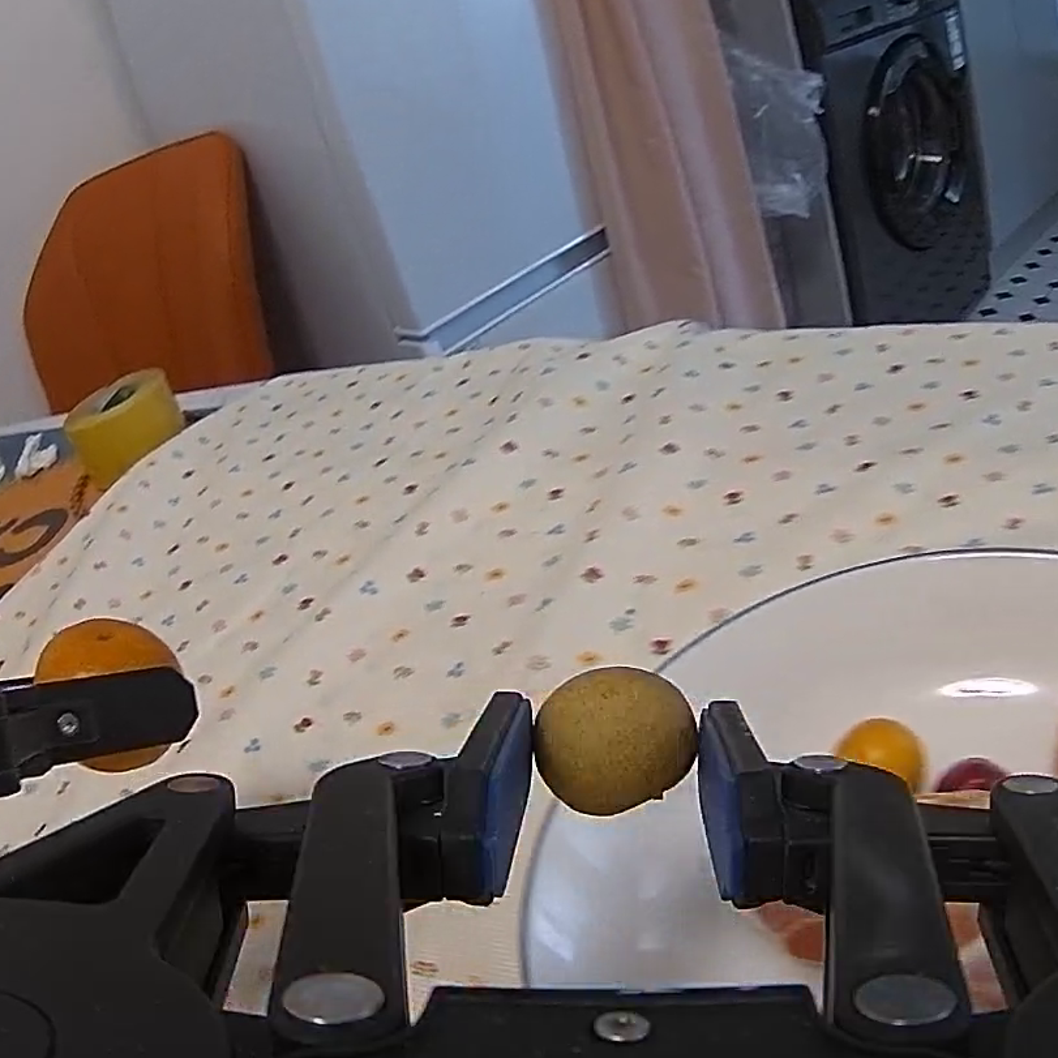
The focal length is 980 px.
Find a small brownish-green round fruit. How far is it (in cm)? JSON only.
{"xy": [615, 739], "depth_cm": 12.9}
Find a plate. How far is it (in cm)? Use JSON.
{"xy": [855, 615], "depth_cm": 27.6}
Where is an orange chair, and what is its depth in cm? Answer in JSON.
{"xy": [145, 265], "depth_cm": 118.2}
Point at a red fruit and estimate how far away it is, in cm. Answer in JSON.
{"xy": [971, 774], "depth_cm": 22.3}
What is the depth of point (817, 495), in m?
0.39
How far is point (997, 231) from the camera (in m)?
2.12
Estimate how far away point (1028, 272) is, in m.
2.17
